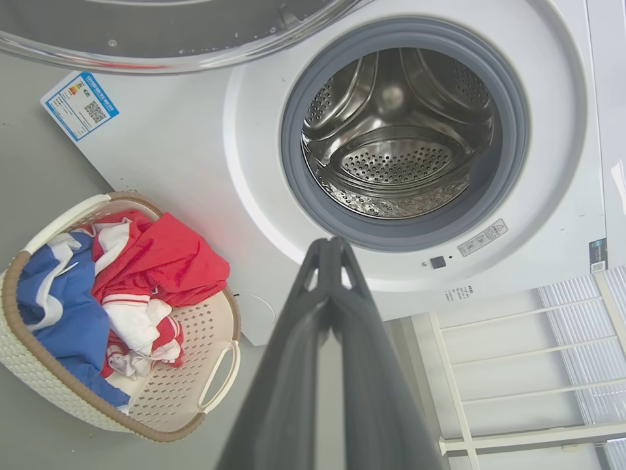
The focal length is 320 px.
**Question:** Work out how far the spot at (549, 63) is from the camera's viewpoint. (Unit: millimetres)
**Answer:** 341 millimetres.

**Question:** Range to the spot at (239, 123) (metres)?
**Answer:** 0.470 metres.

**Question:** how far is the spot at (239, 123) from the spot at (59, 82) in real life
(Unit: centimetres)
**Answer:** 26.8 centimetres.

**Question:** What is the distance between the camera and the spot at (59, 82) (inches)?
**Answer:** 18.7 inches.

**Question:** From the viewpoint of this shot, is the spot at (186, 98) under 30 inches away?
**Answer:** Yes.

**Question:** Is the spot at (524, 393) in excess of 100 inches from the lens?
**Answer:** No.

